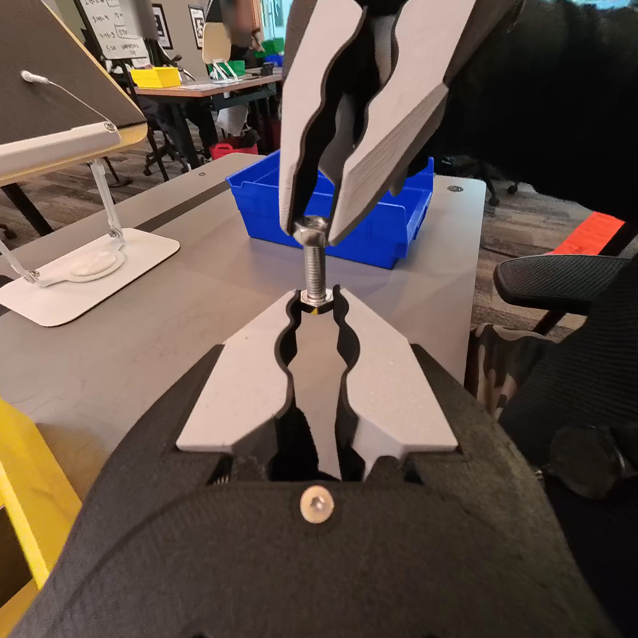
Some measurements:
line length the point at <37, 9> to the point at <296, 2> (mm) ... 496
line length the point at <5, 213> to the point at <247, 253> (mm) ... 3186
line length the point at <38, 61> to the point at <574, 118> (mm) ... 576
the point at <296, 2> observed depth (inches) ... 4.6
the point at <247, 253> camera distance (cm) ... 45.5
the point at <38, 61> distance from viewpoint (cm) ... 33.0
